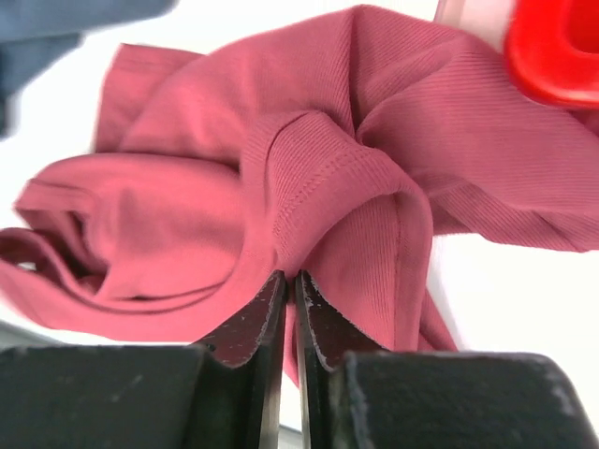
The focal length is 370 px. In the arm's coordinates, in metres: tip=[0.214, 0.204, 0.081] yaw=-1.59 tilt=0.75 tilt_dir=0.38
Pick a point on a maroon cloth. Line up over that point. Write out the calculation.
Maroon cloth: pixel (335, 139)
Going straight down, the gripper lands at: (335, 238)
Offset right in the picture: about 0.015 m
Offset up in the picture: about 0.055 m
Picture right, in the arm's axes = (cos(yaw), sin(yaw)) = (cos(-1.59), sin(-1.59)) = (-0.019, -1.000)
Picture up, in the arm's axes = (-sin(yaw), cos(yaw)) = (1.000, -0.019)
Move = offset right * picture right + offset up * picture up = 0.015 * (-0.019, -1.000) + 0.055 * (1.000, -0.019) = (0.055, -0.016) m
Goal = tip + move = (0.214, 0.204) + (0.055, -0.016) = (0.269, 0.188) m
Length of the move = sqrt(0.055^2 + (-0.016)^2) = 0.057 m
Lined up to begin with (within 0.02 m)? 0.057 >= 0.02, so no
